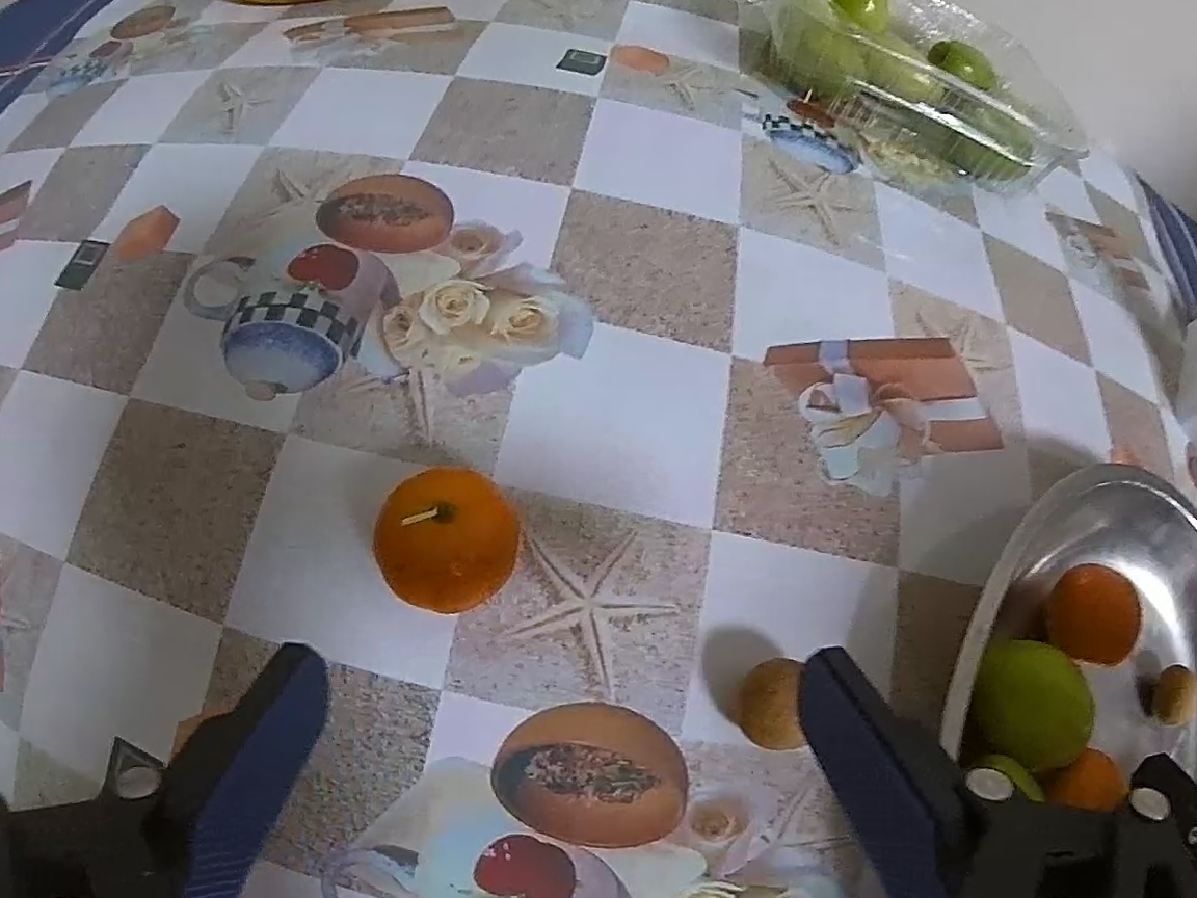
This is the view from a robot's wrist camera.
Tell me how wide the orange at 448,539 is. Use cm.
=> 3.7 cm
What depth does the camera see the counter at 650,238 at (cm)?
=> 22.2 cm
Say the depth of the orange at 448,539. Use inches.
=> 5.8 in
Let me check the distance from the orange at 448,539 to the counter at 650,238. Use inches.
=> 5.5 in
